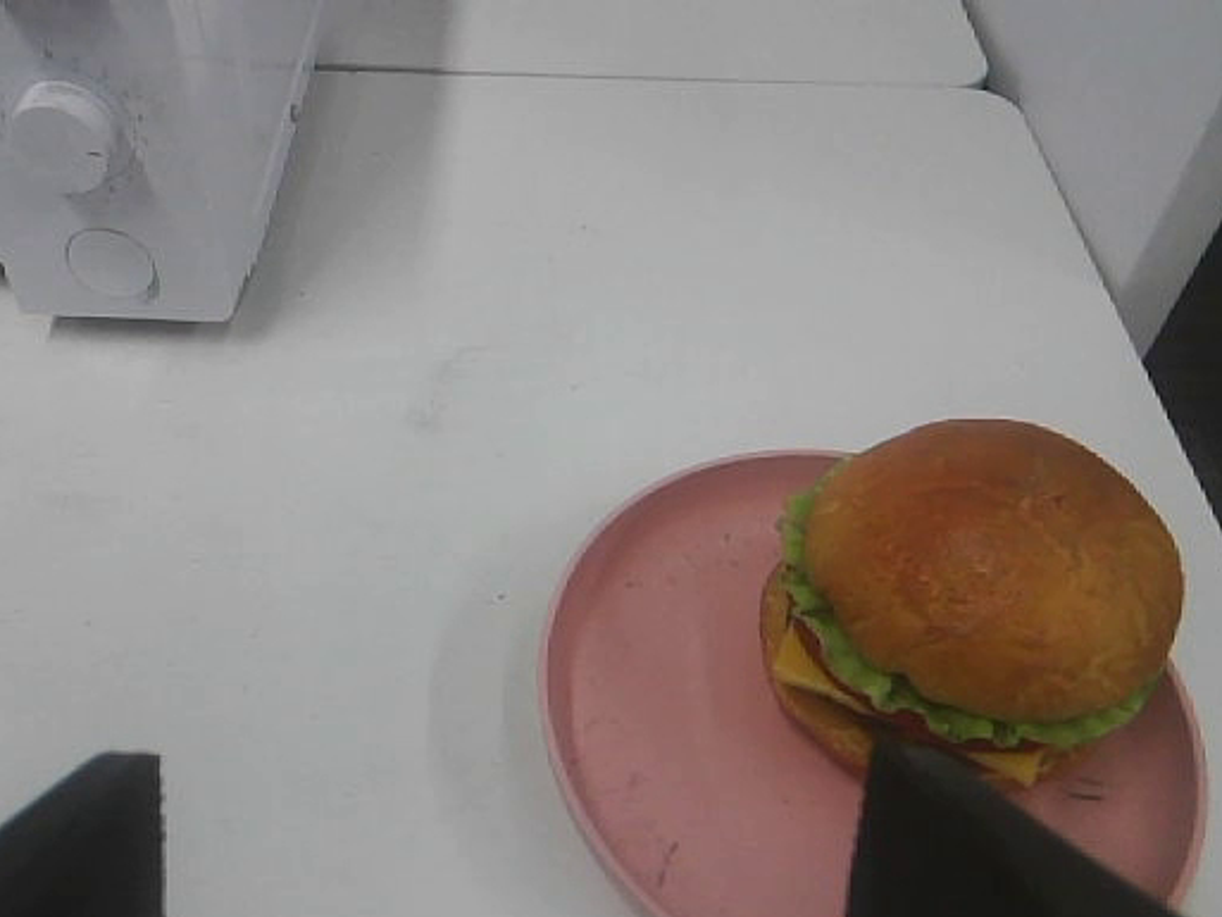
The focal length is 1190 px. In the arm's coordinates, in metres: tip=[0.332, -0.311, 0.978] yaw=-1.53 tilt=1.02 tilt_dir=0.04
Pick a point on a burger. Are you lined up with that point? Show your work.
Burger: pixel (975, 584)
Spot straight below the gripper: below the image
Offset right in the image ≈ 0.130 m
Offset up in the image ≈ 0.133 m
Image right, in the arm's axes = (cos(yaw), sin(yaw)) = (cos(-1.53), sin(-1.53)) = (0.041, -0.999)
Image up, in the arm's axes = (-sin(yaw), cos(yaw)) = (0.999, 0.041)
Move = offset right × image right + offset up × image up = 0.130 × (0.041, -0.999) + 0.133 × (0.999, 0.041) = (0.138, -0.124) m
Goal = tip + move = (0.332, -0.311) + (0.138, -0.124) = (0.470, -0.435) m
Distance to move = √(0.138² + (-0.124)²) = 0.186 m
Lined up (within 0.02 m)? 0.186 ≥ 0.02, so no
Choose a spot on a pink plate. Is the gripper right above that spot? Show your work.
Pink plate: pixel (677, 741)
Spot straight below the gripper: below the image
Offset right in the image ≈ 0.062 m
Offset up in the image ≈ 0.134 m
Image right, in the arm's axes = (cos(yaw), sin(yaw)) = (cos(-1.53), sin(-1.53)) = (0.041, -0.999)
Image up, in the arm's axes = (-sin(yaw), cos(yaw)) = (0.999, 0.041)
Move = offset right × image right + offset up × image up = 0.062 × (0.041, -0.999) + 0.134 × (0.999, 0.041) = (0.136, -0.056) m
Goal = tip + move = (0.332, -0.311) + (0.136, -0.056) = (0.468, -0.367) m
Distance to move = √(0.136² + (-0.056)²) = 0.147 m
Lined up (within 0.02 m)? 0.147 ≥ 0.02, so no
